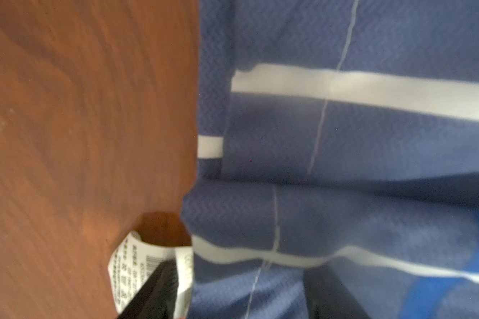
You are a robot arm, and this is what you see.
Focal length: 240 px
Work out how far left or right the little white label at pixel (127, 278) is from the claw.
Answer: Just about 56 millimetres left.
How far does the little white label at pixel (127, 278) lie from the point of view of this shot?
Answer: It's 115 millimetres away.
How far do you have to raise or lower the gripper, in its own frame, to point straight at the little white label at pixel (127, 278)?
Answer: It's 25 millimetres down.
